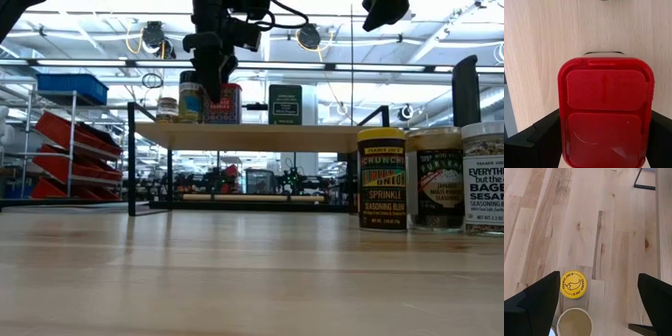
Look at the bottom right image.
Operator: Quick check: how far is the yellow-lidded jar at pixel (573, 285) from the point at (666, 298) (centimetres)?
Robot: 19.7 centimetres or so.
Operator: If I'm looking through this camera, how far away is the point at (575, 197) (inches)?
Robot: I'd say 17.5 inches.
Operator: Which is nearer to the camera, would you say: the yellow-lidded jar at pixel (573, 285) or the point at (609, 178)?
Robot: It's the yellow-lidded jar at pixel (573, 285).
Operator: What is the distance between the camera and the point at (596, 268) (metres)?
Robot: Close to 0.380 metres.
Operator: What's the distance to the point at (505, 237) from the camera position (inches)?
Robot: The point at (505, 237) sits about 15.7 inches away.
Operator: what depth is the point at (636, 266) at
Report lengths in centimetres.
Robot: 38.5 centimetres, roughly.
